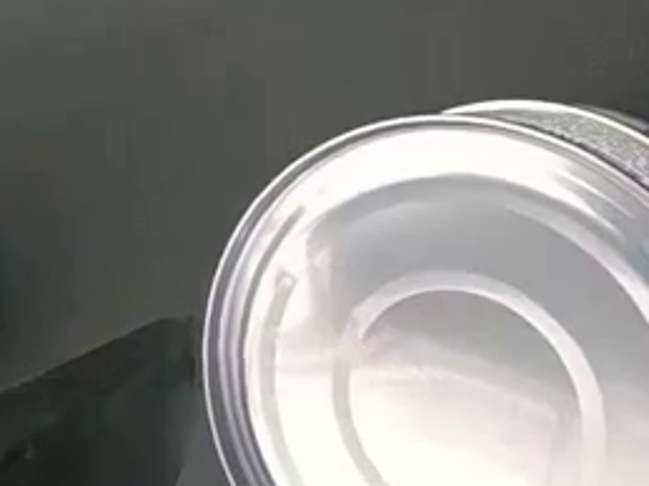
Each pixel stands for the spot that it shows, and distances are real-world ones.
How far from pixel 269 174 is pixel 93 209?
0.062 meters

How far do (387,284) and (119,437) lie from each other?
0.139 ft

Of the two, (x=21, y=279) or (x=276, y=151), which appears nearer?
(x=276, y=151)

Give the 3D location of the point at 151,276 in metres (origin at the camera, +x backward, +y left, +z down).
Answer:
(-0.241, 0.048, 0.009)

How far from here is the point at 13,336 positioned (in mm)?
274

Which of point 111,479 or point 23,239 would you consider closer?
point 111,479

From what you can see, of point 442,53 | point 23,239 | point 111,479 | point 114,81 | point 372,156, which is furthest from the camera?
point 23,239

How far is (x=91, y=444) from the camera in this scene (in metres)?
0.081

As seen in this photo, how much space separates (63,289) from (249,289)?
0.152m

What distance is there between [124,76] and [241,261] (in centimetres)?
12.7

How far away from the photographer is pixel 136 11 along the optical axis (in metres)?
0.224

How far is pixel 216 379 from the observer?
0.128 metres

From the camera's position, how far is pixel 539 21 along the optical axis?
0.171 m

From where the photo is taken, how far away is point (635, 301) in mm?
99

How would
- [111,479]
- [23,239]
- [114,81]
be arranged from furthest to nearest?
[23,239] > [114,81] > [111,479]

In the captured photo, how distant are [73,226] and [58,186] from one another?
0.013m

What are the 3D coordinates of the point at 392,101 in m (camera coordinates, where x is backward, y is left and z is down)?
(-0.193, -0.017, -0.034)

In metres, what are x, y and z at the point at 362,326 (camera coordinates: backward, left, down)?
(-0.117, -0.006, 0.012)

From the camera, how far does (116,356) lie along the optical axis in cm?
9.3

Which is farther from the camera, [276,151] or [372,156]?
[276,151]

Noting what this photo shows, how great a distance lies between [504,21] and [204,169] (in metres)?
0.091

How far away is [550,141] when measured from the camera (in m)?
0.101

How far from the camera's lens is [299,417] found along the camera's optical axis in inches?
4.92
